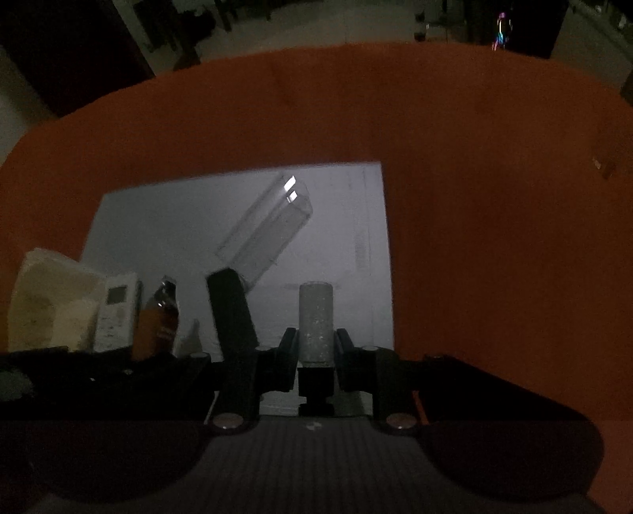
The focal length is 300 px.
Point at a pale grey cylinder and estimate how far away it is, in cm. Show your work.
Location: (321, 341)
Endpoints: (299, 324), (333, 324)
Size in pixels = 333 - 299 = 34 px
Physical size ~ 1.5 cm
Distance = focal length * physical size / size in pixels = 300 * 1.5 / 34 = 13.2 cm
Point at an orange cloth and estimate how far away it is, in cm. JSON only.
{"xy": [510, 241], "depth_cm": 24.6}
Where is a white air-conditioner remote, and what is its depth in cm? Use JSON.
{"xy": [119, 304], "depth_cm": 23.0}
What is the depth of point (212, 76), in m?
0.43
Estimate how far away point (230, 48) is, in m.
1.41
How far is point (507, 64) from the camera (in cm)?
34.8
